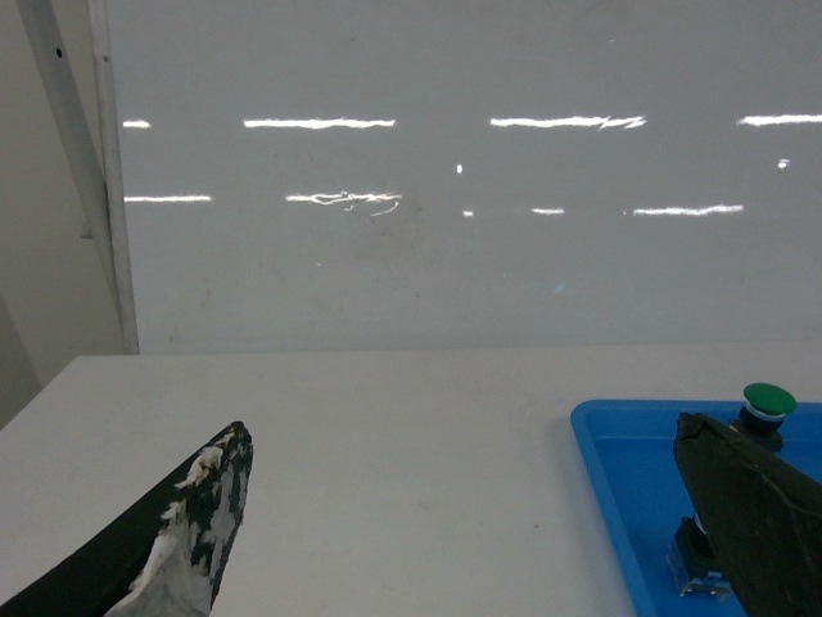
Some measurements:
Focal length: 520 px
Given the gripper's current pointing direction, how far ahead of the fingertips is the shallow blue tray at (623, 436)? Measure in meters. approximately 0.288 m
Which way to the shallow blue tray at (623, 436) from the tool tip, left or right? right
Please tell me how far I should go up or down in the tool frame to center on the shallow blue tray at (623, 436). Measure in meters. down: 0.274 m
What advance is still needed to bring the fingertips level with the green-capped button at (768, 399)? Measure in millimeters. approximately 250 mm
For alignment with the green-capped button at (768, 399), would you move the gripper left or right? right
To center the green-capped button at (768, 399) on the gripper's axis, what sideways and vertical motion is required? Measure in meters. right: 0.275 m, down: 0.198 m
